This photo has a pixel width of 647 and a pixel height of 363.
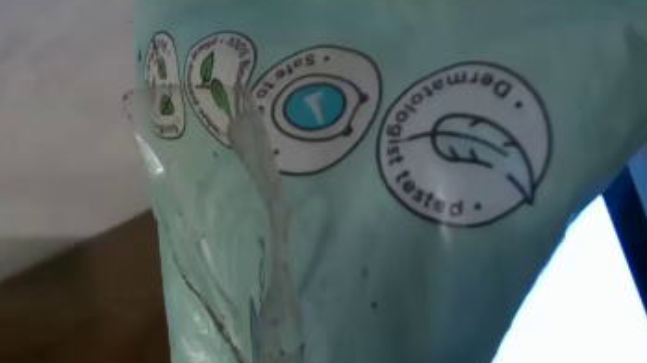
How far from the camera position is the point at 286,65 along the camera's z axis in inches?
3.85

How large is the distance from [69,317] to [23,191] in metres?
0.15

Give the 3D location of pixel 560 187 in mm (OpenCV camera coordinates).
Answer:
(30, 1, 78)

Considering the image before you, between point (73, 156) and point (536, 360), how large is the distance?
277mm

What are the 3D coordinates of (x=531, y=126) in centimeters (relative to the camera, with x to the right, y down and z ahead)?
(2.7, -0.7, 8.0)

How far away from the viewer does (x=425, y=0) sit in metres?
0.10

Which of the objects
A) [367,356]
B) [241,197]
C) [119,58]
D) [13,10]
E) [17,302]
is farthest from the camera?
[17,302]

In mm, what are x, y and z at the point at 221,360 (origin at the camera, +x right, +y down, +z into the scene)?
(-18, 31, 102)

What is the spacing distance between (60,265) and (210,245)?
474mm

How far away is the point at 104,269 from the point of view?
45.1 centimetres

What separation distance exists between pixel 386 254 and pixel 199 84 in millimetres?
52

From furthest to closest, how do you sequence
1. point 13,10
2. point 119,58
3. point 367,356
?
point 119,58
point 13,10
point 367,356

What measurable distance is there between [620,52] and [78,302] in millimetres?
470

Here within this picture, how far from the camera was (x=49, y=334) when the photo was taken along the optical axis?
506 mm

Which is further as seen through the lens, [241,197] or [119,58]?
[119,58]

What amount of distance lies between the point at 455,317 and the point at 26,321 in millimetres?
577

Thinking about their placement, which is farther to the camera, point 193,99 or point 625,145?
point 193,99

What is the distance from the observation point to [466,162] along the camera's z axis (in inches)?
3.08

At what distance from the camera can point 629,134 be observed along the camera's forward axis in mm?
84

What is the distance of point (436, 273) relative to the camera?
7.4 cm

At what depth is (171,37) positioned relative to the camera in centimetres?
11.9

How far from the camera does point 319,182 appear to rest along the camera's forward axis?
8.2 cm
